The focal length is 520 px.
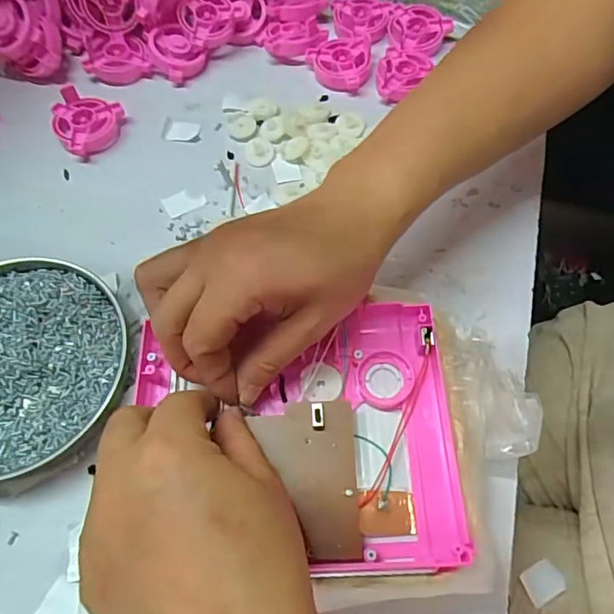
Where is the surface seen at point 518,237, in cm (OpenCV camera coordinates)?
(14.9, -4.9, 36.6)

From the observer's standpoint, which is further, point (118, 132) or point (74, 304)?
point (118, 132)

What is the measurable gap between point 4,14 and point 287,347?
37.9cm

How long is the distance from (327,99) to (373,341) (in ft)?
0.79

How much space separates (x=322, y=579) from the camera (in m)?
0.23

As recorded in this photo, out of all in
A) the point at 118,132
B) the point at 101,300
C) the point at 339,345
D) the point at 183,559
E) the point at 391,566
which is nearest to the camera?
the point at 183,559

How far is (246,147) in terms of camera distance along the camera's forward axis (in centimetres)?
40.4

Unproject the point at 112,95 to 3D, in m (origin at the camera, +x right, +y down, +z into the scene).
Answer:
(-0.165, -0.180, 0.442)

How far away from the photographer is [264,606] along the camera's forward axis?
0.17 metres

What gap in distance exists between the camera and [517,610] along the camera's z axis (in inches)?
12.72

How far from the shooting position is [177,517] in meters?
0.17

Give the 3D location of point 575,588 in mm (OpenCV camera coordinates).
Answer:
(167, 175, 323)

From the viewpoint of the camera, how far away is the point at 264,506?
0.614 ft

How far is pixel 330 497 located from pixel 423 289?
0.16m

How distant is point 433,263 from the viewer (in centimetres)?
35.9

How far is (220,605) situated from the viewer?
0.16 metres

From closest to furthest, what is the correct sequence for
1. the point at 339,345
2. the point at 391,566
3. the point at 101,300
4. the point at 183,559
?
1. the point at 183,559
2. the point at 391,566
3. the point at 339,345
4. the point at 101,300

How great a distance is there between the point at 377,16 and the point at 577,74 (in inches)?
9.12

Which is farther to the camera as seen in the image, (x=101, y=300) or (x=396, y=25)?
(x=396, y=25)

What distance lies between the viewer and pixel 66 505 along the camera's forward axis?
11.30 inches

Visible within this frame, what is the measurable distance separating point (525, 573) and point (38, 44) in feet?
1.75

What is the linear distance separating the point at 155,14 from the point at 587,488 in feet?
1.63

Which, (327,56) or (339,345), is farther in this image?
(327,56)
